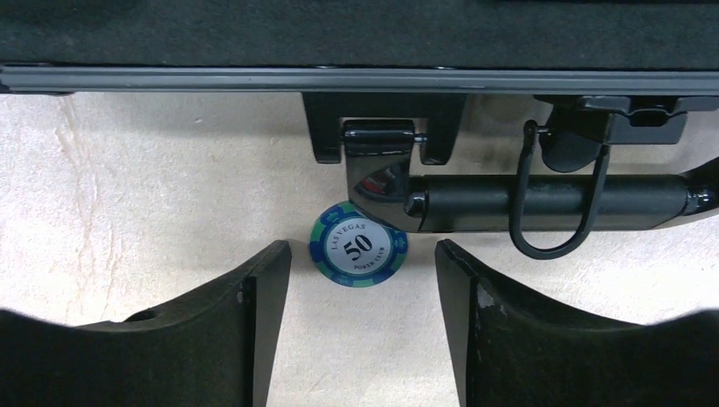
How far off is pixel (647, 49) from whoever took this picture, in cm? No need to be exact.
I'd estimate 8 cm.
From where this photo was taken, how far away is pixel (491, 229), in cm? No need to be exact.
Roughly 13 cm.
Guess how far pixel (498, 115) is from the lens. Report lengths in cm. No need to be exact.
Close to 13 cm.
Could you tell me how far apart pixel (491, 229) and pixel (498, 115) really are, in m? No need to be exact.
About 0.04 m, straight-line.
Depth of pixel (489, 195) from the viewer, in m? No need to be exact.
The camera is 0.12 m from pixel (489, 195).
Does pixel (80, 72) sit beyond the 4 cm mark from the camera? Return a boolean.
True
